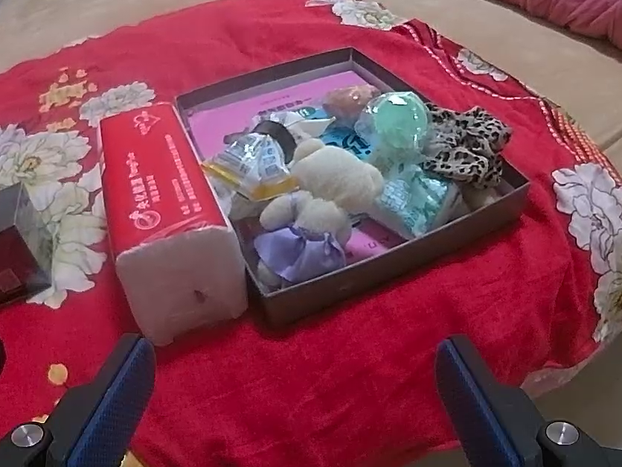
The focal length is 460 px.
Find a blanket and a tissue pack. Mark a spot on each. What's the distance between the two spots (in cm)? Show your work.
Blanket: at (384, 380), depth ~ 27.5 cm
Tissue pack: at (168, 216), depth ~ 26.5 cm
Offset in the image plane ~ 16.7 cm
Depth offset = 27.5 - 26.5 = 1.0 cm
Distance = sqrt(offset in the image plane**2 + depth offset**2) = sqrt(16.7**2 + 1.0**2) = 16.7 cm
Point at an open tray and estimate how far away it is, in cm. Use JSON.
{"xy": [508, 191], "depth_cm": 35.0}
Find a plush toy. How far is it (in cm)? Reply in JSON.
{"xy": [328, 194], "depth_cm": 29.1}
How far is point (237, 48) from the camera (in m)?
0.632
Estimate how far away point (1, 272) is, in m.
0.333
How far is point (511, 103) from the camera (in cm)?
45.6
